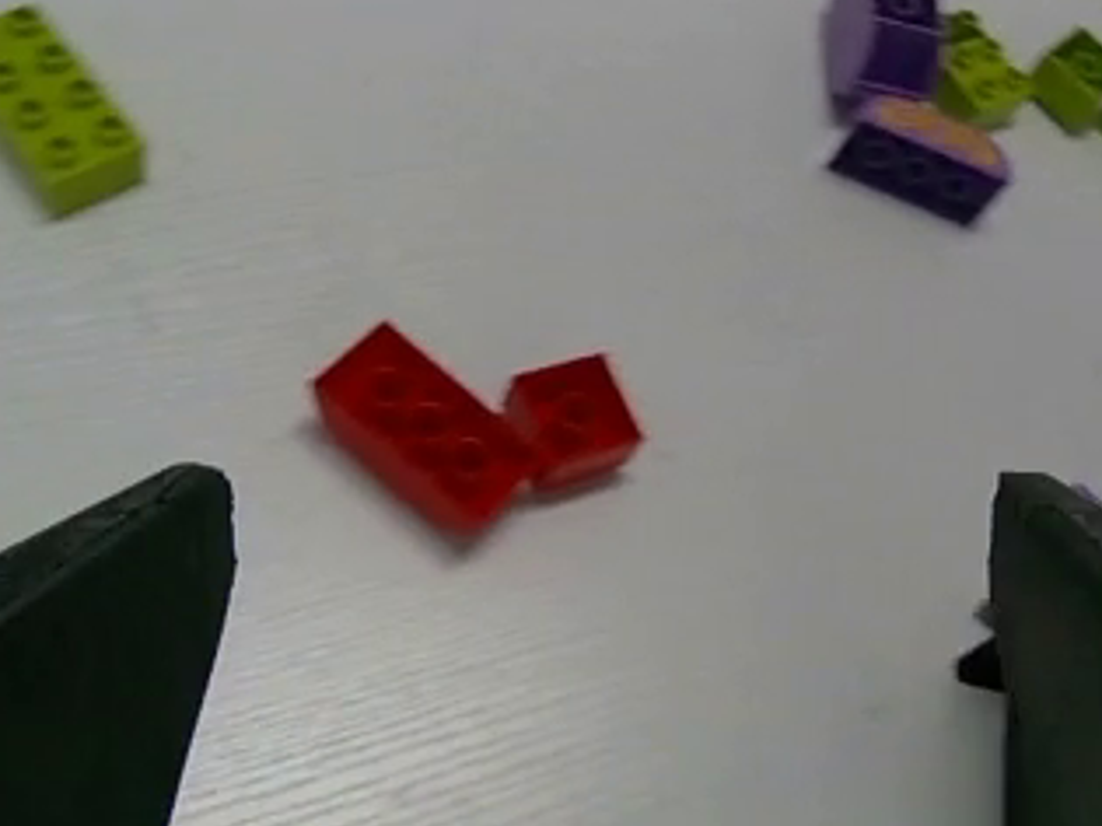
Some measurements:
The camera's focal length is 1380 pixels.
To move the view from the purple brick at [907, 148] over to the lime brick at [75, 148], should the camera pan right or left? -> Left.
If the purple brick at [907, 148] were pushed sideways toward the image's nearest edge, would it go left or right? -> Right.
